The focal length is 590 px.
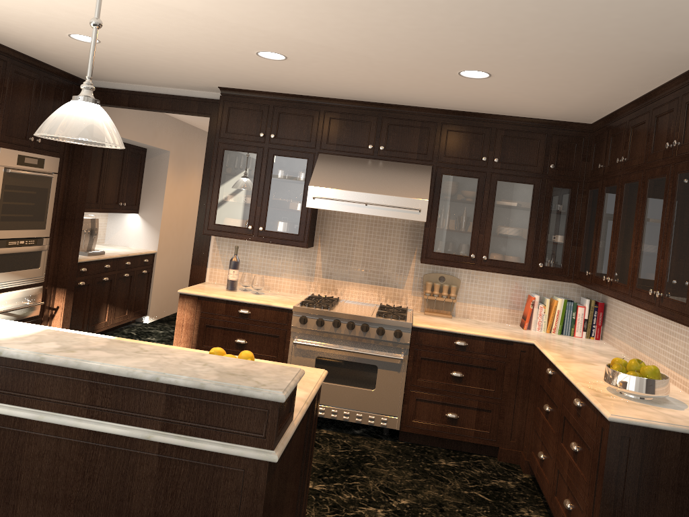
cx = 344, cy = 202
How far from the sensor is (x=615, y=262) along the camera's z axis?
378 cm

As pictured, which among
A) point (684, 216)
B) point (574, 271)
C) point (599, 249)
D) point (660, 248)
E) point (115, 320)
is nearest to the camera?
point (684, 216)

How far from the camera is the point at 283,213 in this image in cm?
493

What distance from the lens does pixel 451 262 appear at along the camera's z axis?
4751 millimetres

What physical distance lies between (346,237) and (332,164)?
71cm

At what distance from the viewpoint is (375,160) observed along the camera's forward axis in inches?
191

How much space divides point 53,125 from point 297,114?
9.64 feet

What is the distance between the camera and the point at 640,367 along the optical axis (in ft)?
9.99

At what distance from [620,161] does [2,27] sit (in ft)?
13.6

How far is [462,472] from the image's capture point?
4.07 metres

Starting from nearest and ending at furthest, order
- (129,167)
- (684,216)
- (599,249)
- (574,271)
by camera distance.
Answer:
(684,216) → (599,249) → (574,271) → (129,167)

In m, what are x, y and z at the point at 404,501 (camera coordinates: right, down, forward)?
(0.35, 1.78, 3.54)

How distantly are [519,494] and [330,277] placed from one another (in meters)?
2.20

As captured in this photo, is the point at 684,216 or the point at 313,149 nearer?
the point at 684,216

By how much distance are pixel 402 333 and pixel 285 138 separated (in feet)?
6.06

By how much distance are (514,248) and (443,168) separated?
844 millimetres

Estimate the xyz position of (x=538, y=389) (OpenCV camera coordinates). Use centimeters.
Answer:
(135, 130, 412)

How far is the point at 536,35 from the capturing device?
108 inches

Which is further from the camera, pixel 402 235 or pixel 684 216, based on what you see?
pixel 402 235

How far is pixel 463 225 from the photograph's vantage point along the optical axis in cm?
476

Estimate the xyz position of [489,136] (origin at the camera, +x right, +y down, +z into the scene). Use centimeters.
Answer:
(116, -52, 475)

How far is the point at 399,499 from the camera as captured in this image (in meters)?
3.56

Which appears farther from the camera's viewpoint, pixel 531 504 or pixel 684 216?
pixel 531 504
